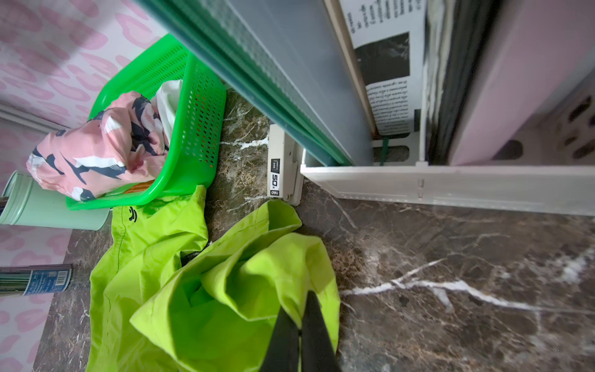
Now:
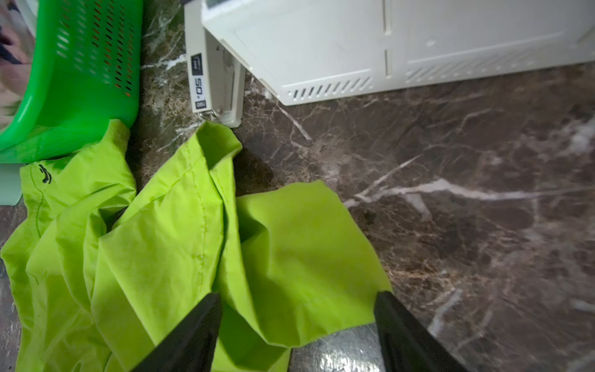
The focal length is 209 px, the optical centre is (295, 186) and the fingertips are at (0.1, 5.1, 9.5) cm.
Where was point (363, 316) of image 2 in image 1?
out of view
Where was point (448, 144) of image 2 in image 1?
[467, 254]
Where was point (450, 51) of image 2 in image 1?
[465, 198]
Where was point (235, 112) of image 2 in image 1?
[297, 195]
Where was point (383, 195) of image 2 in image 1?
[415, 284]
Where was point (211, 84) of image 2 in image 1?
[284, 180]
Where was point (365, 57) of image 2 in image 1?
[403, 192]
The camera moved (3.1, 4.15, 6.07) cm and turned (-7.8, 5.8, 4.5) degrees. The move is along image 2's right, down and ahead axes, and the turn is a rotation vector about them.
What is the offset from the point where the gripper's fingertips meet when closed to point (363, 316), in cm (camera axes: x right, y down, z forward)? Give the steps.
Match in image 1: out of view, so can't triangulate
Estimated depth ≈ 10.2 cm
Right of the camera ≈ 3.3 cm
Down from the camera ≈ 5.9 cm
From the fingertips = (right, down, depth) - fingertips = (3.3, 5.9, 10.2) - (0.1, 5.1, 9.5) = (3.2, 0.8, 0.7) cm
Would closing now pinch that exact spot? maybe
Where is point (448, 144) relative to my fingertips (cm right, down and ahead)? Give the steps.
Match in image 1: (467, 254)
Lens distortion: small, but non-square pixels can throw off triangulation
Estimated depth ≈ 13.0 cm
Right of the camera = (x - centre x) * depth / focal length = (448 - 295) * 13.0 / 209 = 9.5 cm
Down from the camera = (y - centre y) * depth / focal length = (144 - 186) * 13.0 / 209 = -2.6 cm
From the fingertips = (right, down, depth) - fingertips = (9.5, -2.6, 13.0) - (0.1, 5.1, 9.5) = (9.4, -7.7, 3.5) cm
Would closing now pinch that exact spot? no
